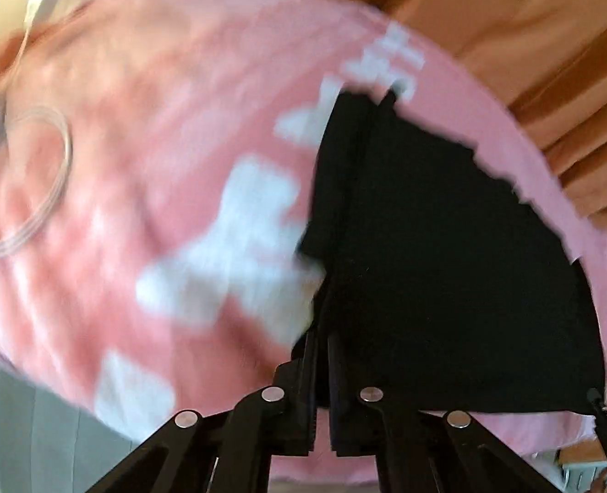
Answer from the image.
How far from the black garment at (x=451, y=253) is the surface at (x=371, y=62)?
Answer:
10.3 in
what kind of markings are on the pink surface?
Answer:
white blotchy shapes
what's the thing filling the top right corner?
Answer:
orange-brown draped fabric
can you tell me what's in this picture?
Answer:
a robot gripper is reaching over a piece of folded black fabric lying on a pink and white patterned blanket, with orange-brown fabric behind it.
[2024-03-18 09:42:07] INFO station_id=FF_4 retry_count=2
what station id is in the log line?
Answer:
the station id is FF_4.
